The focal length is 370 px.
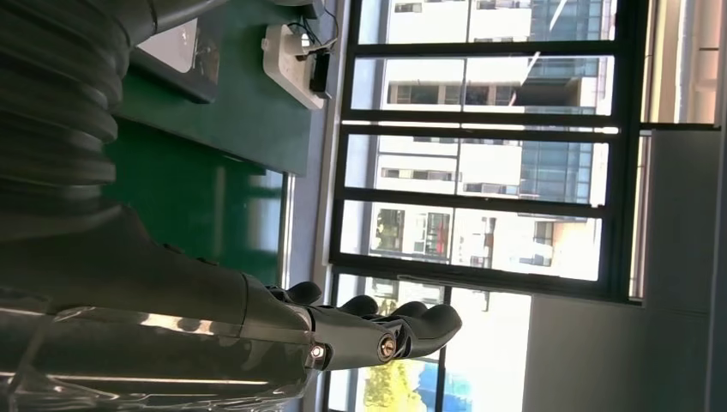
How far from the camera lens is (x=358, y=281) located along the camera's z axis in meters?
3.102

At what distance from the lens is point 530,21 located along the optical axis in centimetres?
280.3

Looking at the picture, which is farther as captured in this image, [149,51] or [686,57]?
[686,57]

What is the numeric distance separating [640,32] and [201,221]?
126.62 inches

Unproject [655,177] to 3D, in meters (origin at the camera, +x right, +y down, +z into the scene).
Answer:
(2.011, -0.229, 2.511)

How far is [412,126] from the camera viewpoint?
3.032m

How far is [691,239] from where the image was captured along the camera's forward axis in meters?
2.434

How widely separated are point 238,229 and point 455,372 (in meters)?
2.652

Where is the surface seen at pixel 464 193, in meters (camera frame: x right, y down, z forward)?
(0.804, -0.135, 2.923)

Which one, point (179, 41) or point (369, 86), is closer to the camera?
point (179, 41)

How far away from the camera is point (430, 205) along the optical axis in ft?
9.838

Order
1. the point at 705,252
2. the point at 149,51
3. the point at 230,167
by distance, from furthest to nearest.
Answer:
the point at 705,252
the point at 230,167
the point at 149,51

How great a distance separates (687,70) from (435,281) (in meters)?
2.262

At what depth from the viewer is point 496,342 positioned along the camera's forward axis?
2801mm

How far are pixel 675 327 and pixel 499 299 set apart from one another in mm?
1113

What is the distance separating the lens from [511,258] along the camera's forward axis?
2801 millimetres

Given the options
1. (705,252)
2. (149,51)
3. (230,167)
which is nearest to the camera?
(149,51)

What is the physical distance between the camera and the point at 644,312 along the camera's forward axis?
8.207 ft

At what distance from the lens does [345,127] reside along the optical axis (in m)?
3.176

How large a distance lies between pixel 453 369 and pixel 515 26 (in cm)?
269.9

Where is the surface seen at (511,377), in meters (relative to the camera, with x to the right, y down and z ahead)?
(1.117, 1.249, 2.754)

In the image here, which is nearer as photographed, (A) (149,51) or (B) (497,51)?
(A) (149,51)

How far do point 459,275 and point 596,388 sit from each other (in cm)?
118.3
